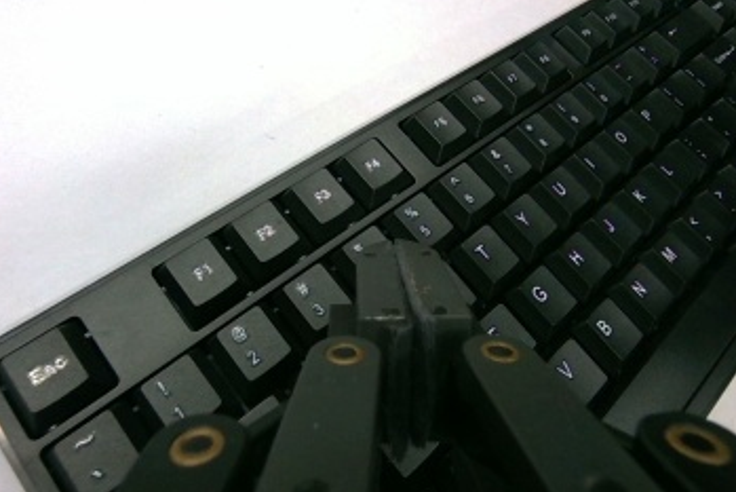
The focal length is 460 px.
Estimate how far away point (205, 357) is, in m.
0.108
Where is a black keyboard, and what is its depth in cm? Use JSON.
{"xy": [587, 167], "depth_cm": 15.1}
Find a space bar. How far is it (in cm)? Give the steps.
Location: (665, 385)
Edge pixels: (673, 330), (714, 362)
Span in pixels = √((714 − 673)² + (362 − 330)²) = 52 px
Real span ≈ 1.5 cm
Distance = focal length × real span / span in pixels = 460 × 1.5 / 52 = 13.3 cm
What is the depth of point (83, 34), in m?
0.164
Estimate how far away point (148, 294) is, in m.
0.111
